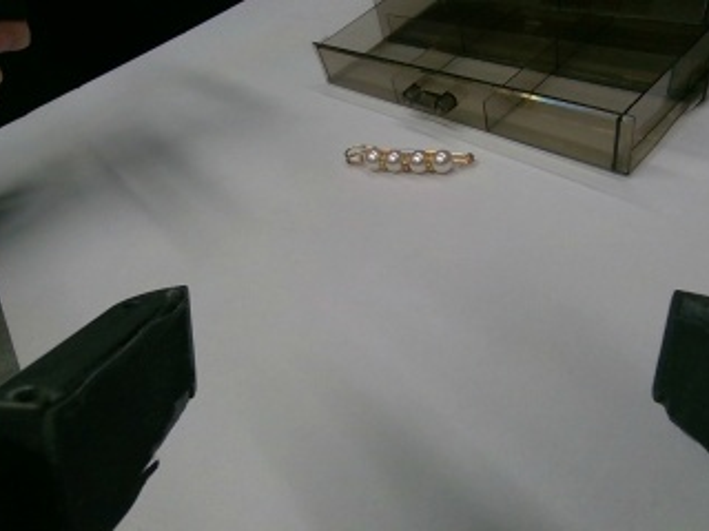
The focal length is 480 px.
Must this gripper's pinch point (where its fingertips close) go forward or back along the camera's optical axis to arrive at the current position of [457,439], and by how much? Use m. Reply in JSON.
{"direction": "forward", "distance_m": 0.045}

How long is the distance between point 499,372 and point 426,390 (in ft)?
0.087

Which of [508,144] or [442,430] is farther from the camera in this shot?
[508,144]

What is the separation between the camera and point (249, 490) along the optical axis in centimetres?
16.8

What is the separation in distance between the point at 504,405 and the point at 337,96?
255 mm

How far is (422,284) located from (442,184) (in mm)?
65

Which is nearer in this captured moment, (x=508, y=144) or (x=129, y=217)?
(x=508, y=144)

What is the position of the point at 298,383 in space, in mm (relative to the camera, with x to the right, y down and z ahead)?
(-22, 47, 191)

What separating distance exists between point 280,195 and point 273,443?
5.86 inches

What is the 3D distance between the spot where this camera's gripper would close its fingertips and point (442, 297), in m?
0.088

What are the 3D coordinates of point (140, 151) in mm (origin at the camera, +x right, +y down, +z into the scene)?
(-164, -88, 377)

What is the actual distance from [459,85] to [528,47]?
0.228ft

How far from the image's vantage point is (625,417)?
14.5cm

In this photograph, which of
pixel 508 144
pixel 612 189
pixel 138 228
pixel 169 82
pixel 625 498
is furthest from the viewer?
pixel 169 82

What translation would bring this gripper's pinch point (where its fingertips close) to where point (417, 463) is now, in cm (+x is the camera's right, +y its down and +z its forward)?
(0.7, 5.8, 4.4)

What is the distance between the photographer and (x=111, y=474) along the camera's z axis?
0.065 m

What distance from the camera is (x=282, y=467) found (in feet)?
0.556

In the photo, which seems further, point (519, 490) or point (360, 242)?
point (360, 242)

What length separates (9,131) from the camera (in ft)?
1.647

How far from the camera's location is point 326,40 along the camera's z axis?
0.338 meters

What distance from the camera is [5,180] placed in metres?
0.419

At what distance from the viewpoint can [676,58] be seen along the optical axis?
20.5cm

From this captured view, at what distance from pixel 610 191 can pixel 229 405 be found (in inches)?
7.29

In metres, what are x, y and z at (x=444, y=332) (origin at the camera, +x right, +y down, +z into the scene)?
(0.035, 0.026, 0.185)

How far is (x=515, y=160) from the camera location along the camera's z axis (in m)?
0.240

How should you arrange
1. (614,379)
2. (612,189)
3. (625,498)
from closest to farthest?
(625,498) < (614,379) < (612,189)

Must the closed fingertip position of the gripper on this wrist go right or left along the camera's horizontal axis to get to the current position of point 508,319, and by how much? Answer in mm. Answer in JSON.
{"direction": "right", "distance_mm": 45}
